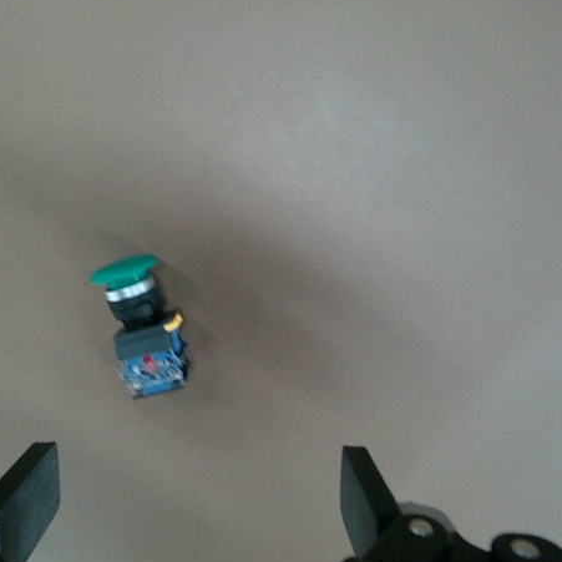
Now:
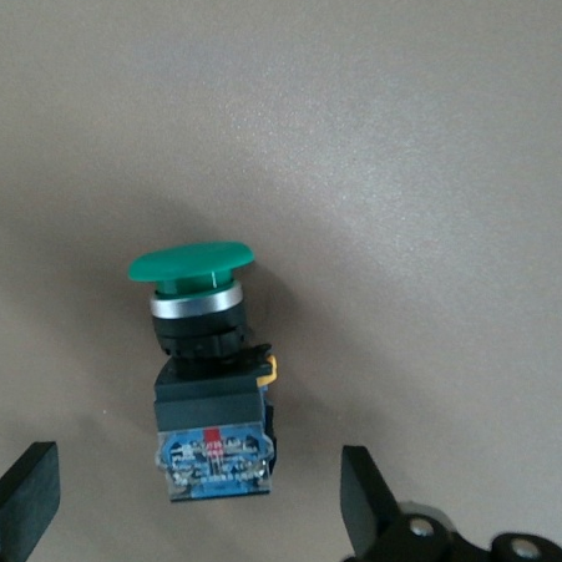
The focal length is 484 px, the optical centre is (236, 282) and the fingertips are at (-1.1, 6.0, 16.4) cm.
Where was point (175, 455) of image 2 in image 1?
[129, 373]
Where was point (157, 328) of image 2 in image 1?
[110, 306]
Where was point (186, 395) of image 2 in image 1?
[131, 340]
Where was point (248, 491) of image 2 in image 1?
[172, 388]
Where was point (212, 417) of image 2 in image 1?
[146, 349]
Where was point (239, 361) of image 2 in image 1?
[157, 318]
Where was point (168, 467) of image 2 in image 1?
[128, 380]
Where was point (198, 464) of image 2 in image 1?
[143, 376]
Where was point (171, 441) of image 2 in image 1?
[126, 365]
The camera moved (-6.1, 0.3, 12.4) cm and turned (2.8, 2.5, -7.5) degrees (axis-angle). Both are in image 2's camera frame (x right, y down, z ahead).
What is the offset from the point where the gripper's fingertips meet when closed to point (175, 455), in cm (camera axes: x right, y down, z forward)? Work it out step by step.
In image 1: (129, 373)
Lens distortion: small
Corrected for the turn = (129, 373) rotated by (-2.8, -2.5, 7.5) degrees = (93, 382)
Disparity in x = 93 - 175 = -82 px
Pixels from centre = 93 - 236 = -143 px
Depth = (focal length × move right - pixels from centre × move ahead) / disparity = (484 × (-6.1) - (-143) × 12.4) / (-82) = (-2952.4 - (-1773.2)) / (-82) = -1179.2 / (-82) = 14.4 cm
Right of the camera = (x - centre x) × depth / focal length = (175 - 236) × 14.4 / 484 = -1.8 cm
Down from the camera = (y - centre y) × depth / focal length = (455 - 282) × 14.4 / 484 = 5.1 cm
Offset = (right, down, depth) - fingertips = (-1.8, 5.1, 14.4) - (-1.1, 6.0, 16.4) = (-0.7, -0.9, -2.0) cm
Is that point where the fingertips would close? maybe
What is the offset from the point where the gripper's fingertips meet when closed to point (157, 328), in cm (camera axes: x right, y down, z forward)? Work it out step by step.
In image 1: (110, 306)
Lens distortion: small
Corrected for the turn = (110, 306) rotated by (-2.8, -2.5, 7.5) degrees = (83, 312)
Disparity in x = 83 - 157 = -74 px
Pixels from centre = 83 - 236 = -153 px
Depth = (focal length × move right - pixels from centre × move ahead) / disparity = (484 × (-6.1) - (-153) × 12.4) / (-74) = (-2952.4 - (-1897.2)) / (-74) = -1055.2 / (-74) = 14.3 cm
Right of the camera = (x - centre x) × depth / focal length = (157 - 236) × 14.3 / 484 = -2.3 cm
Down from the camera = (y - centre y) × depth / focal length = (328 - 282) × 14.3 / 484 = 1.4 cm
Offset = (right, down, depth) - fingertips = (-2.3, 1.4, 14.3) - (-1.1, 6.0, 16.4) = (-1.2, -4.6, -2.1) cm
Is that point where the fingertips would close? no
